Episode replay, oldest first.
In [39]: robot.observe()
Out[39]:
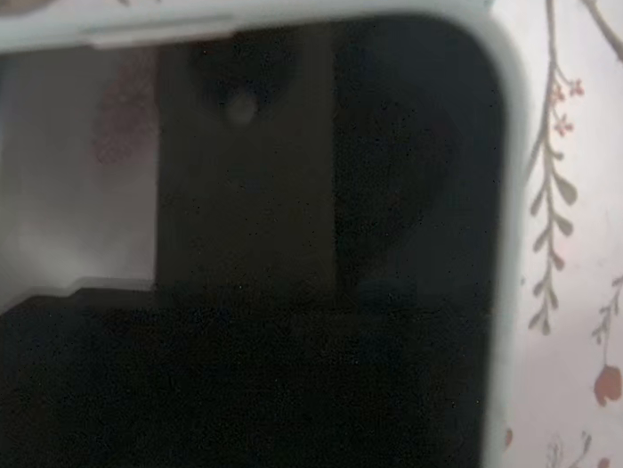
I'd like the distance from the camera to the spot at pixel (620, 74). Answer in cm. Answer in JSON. {"value_cm": 12.5}
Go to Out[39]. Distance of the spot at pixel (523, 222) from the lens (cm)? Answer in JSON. {"value_cm": 12.1}
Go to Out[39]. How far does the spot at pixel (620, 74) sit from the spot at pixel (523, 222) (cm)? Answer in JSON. {"value_cm": 3.2}
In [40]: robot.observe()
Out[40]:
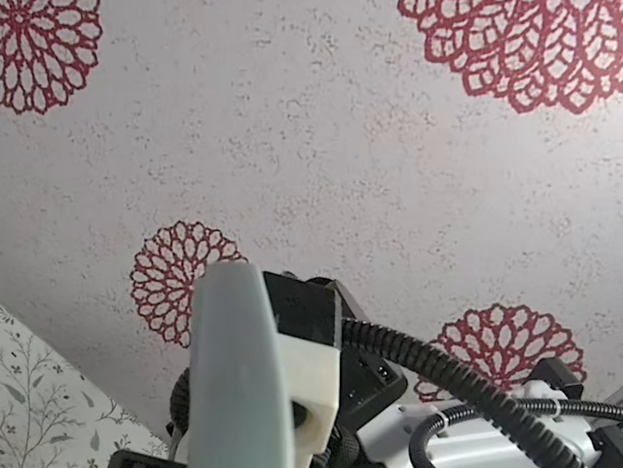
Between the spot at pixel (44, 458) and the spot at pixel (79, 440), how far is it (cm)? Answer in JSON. {"value_cm": 5.6}
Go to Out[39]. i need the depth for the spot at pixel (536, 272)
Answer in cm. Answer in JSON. {"value_cm": 12.6}
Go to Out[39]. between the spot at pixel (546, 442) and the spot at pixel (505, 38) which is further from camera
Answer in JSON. {"value": "spot at pixel (546, 442)"}
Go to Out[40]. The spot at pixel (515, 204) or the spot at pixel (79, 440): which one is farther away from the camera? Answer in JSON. {"value": "spot at pixel (515, 204)"}
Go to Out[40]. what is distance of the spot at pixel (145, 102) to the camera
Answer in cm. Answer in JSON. {"value_cm": 73.0}
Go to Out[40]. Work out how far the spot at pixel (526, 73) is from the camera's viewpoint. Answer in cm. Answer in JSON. {"value_cm": 72.6}
